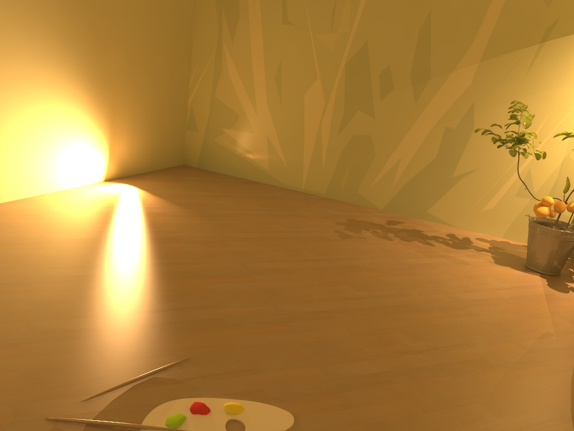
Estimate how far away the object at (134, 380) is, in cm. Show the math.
Opposite edges: (83, 401), (187, 357)
Physical size ≈ 29.9 cm
Size in the image = √((187 − 83)² + (401 − 357)²) = 113 px
Focal length ≈ 500 px
Depth = focal length × physical size / size in the image = 500 × 29.9 / 113 = 132.3 cm
